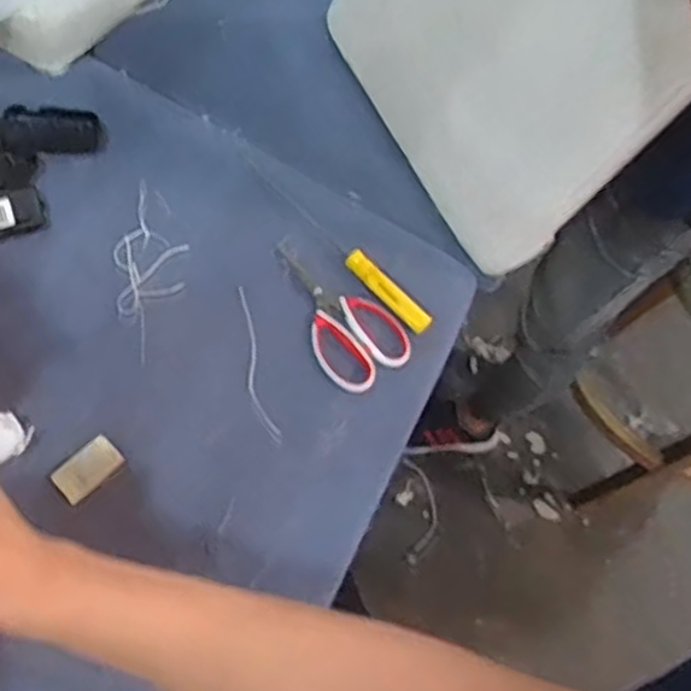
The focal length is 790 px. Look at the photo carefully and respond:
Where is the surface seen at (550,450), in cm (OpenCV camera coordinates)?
(40.5, 20.1, 172.0)

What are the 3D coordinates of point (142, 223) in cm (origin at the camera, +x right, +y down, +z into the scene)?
(-23.2, -13.9, 87.5)

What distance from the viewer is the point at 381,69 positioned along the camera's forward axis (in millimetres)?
931

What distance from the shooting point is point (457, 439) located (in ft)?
5.500

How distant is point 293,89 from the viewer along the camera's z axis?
1.002 metres

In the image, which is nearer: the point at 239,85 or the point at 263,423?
the point at 263,423

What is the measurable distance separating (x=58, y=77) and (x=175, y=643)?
75.6cm

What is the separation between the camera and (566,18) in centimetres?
74.1

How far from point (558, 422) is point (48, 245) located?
118.3 cm

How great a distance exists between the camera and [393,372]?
869 millimetres

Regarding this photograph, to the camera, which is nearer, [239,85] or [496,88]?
[496,88]

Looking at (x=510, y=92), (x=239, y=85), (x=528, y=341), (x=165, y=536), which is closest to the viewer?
(x=165, y=536)

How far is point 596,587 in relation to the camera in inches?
65.74

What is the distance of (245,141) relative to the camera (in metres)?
0.964

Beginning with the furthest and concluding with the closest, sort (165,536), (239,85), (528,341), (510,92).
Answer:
(528,341)
(239,85)
(510,92)
(165,536)

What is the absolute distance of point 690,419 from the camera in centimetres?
185.6

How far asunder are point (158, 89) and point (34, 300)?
0.348 meters

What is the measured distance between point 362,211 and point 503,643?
3.260 feet

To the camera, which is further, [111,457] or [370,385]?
[370,385]

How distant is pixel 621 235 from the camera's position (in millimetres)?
997

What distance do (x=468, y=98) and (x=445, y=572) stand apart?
3.375 ft

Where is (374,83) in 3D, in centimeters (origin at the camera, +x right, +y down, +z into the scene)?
(3.6, -32.4, 95.5)

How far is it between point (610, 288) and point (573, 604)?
79.7 centimetres
